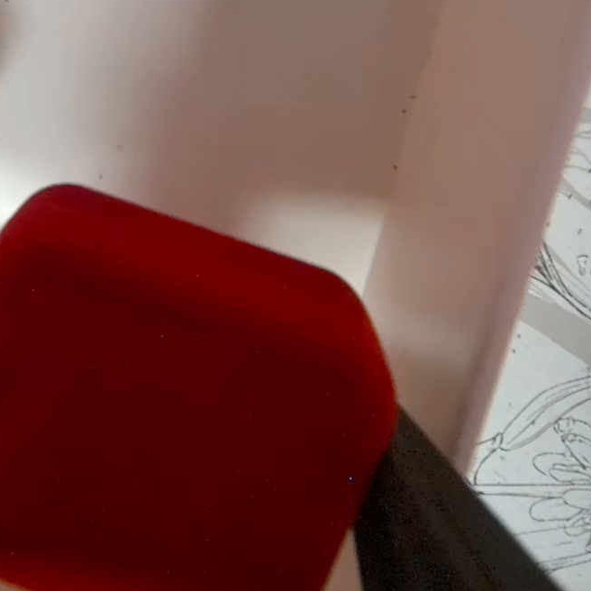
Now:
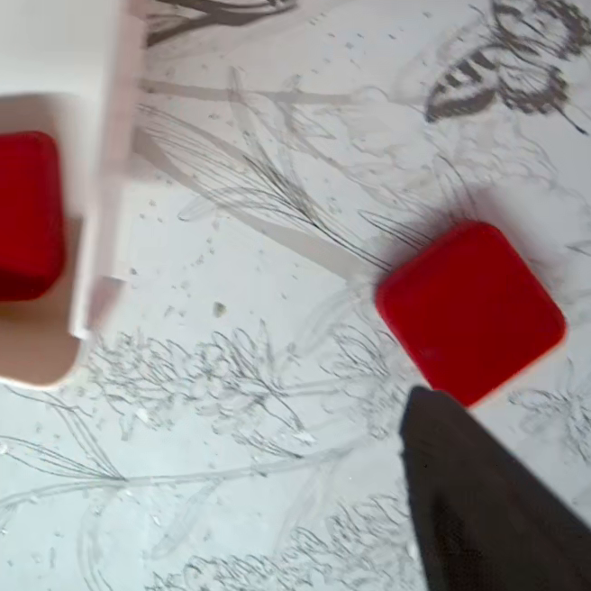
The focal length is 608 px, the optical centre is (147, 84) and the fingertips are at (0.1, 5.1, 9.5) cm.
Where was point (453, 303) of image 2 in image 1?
out of view
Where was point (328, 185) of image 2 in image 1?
[581, 236]
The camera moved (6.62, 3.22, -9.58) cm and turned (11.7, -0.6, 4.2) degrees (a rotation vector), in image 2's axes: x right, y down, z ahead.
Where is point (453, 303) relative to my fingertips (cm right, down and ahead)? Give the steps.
Match in image 1: out of view, so can't triangulate
Depth: about 24.7 cm
Right of the camera: about 12.5 cm
Down from the camera: about 8.3 cm
Offset = (right, down, depth) - fingertips = (12.5, 8.3, 24.7) - (0.1, 5.1, 9.5) = (12.4, 3.2, 15.2) cm
Between the fingers? no
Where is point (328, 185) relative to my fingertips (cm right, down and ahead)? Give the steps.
Match in image 1: (581, 236)
Lens distortion: small
Corrected for the turn = (581, 236) rotated by (-11.7, 0.6, -4.2) degrees = (638, 342)
Parallax in x = 638 - 328 = 310 px
Pixels from centre = 638 - 147 = 491 px
Depth = (focal length * move right - pixels from centre * move ahead) / parallax = (608 * 6.62 - 491 * (-9.58)) / 310 = (4024.96 - (-4703.78)) / 310 = 8728.74 / 310 = 28.2 cm
Right of the camera: about 8.4 cm
Down from the camera: about 4.3 cm
Offset = (right, down, depth) - fingertips = (8.4, 4.3, 28.2) - (0.1, 5.1, 9.5) = (8.3, -0.8, 18.7) cm
Between the fingers? no
